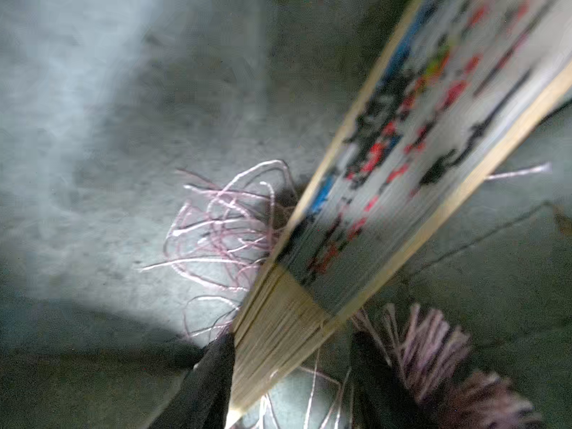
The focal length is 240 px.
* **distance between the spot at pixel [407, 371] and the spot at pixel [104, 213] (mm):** 144
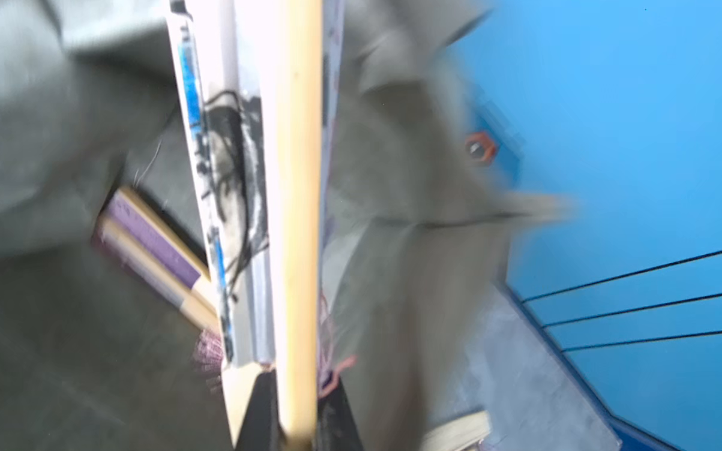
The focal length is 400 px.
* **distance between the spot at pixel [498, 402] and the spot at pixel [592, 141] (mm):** 300
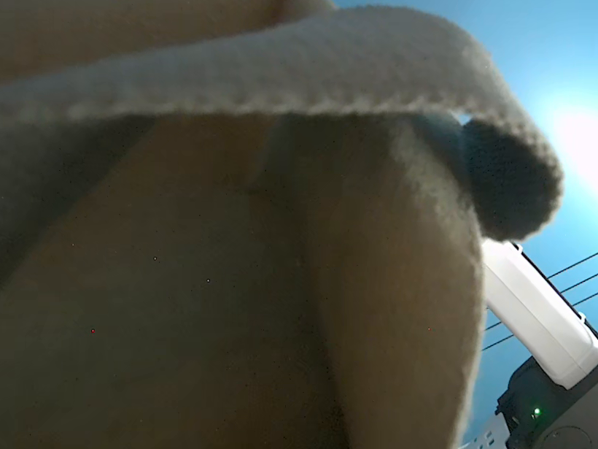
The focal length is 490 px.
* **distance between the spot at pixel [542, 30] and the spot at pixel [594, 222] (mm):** 306
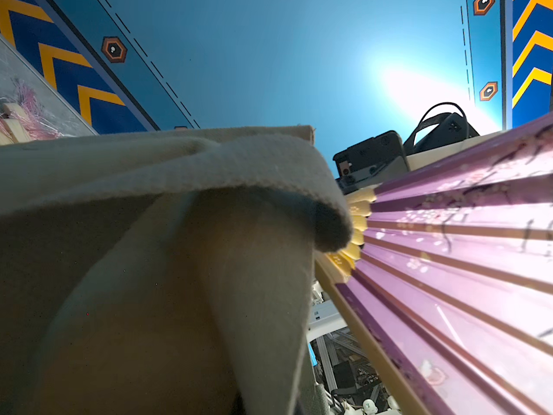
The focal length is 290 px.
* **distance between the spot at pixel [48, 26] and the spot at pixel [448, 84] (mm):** 837
